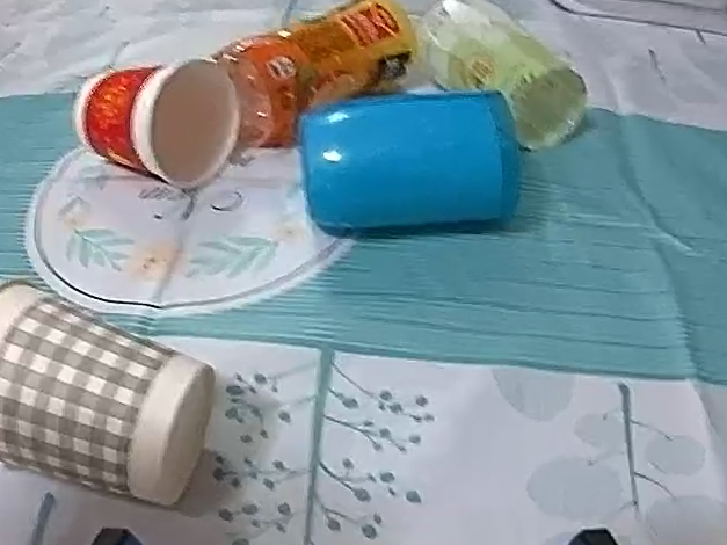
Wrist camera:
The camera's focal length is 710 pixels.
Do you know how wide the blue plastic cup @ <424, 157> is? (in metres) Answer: 0.064 metres
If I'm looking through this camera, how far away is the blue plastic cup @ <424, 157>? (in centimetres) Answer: 31.5 centimetres
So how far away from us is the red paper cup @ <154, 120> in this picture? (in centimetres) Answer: 33.6 centimetres
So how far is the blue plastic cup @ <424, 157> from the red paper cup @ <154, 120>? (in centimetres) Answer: 13.8 centimetres
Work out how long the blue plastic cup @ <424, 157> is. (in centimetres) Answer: 9.9 centimetres
